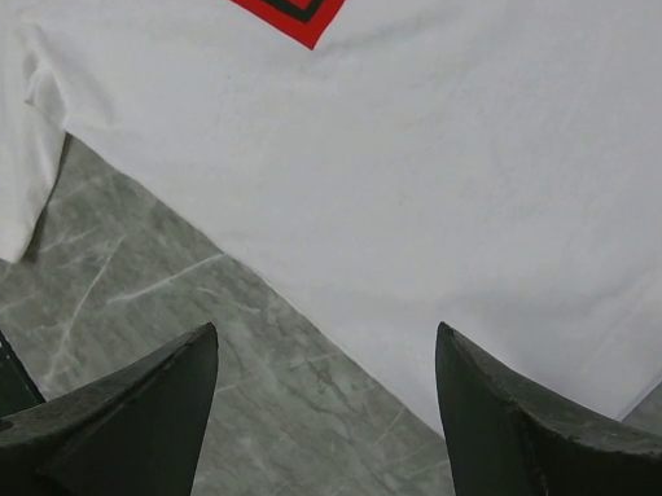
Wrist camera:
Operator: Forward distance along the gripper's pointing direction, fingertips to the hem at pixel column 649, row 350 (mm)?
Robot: 34
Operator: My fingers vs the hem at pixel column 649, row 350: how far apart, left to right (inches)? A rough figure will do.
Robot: 5 right
